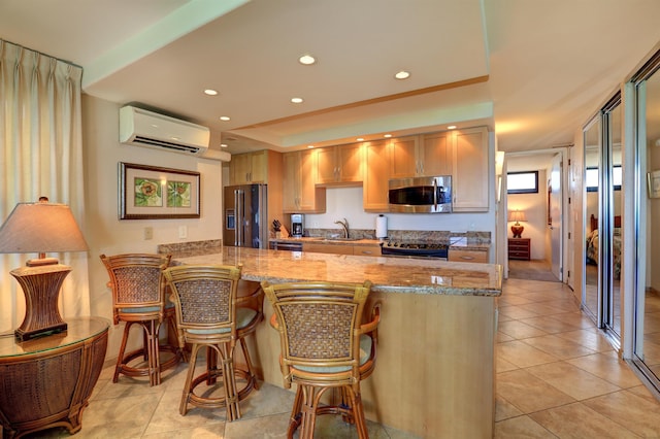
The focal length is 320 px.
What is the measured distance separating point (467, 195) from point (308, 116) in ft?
7.05

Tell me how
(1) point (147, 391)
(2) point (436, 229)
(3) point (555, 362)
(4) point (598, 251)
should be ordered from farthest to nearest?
(2) point (436, 229) → (4) point (598, 251) → (3) point (555, 362) → (1) point (147, 391)

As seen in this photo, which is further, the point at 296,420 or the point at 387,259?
the point at 387,259

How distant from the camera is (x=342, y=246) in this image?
446 centimetres

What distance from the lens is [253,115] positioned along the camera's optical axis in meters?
3.11

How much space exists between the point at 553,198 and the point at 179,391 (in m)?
7.14

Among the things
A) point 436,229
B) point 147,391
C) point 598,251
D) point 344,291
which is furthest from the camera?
point 436,229

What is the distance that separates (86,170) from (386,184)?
3288 millimetres

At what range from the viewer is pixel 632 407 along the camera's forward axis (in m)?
2.07

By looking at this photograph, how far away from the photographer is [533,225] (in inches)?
332

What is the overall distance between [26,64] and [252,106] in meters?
1.52

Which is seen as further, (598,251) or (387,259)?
(598,251)

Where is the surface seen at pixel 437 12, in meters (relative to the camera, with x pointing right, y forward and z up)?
(0.52, 1.55, 0.99)

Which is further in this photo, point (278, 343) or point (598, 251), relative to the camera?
point (598, 251)

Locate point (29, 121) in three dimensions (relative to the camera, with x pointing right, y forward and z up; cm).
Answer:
(-203, 218, 67)

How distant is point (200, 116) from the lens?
3137 millimetres

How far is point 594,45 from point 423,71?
119 cm

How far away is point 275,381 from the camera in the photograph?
232 cm

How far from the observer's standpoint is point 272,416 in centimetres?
197

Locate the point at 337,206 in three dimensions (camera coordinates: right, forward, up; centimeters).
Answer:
(13, 528, 21)

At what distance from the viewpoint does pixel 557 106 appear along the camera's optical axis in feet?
11.1

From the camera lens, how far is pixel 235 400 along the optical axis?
6.39 ft

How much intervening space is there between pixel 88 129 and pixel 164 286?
4.80 feet
